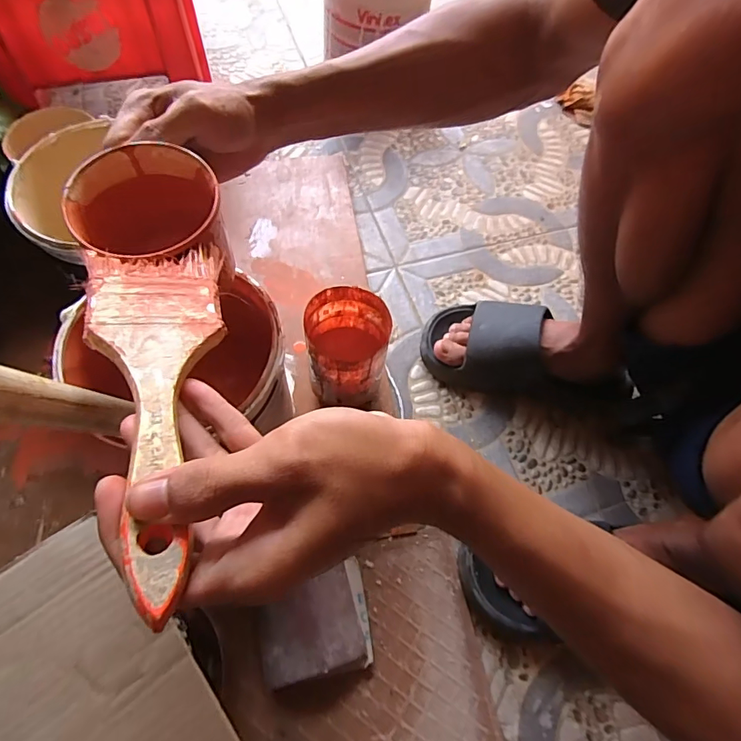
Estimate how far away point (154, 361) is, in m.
0.195
